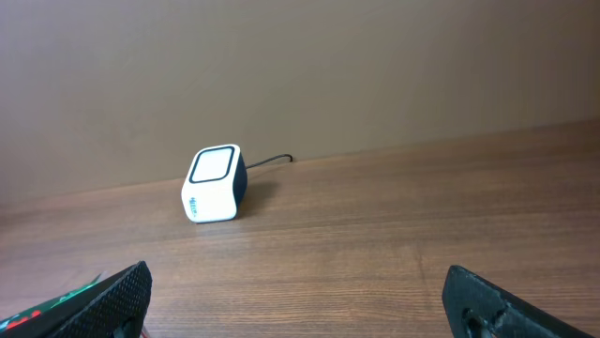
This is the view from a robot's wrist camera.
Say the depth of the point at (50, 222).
I'd estimate 24.9 in.

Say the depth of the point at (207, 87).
I'd estimate 23.7 in.

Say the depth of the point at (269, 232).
I'd estimate 17.5 in.

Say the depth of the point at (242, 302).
I'd estimate 13.2 in.

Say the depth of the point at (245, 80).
I'd estimate 23.0 in.

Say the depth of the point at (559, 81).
I'd estimate 20.6 in.

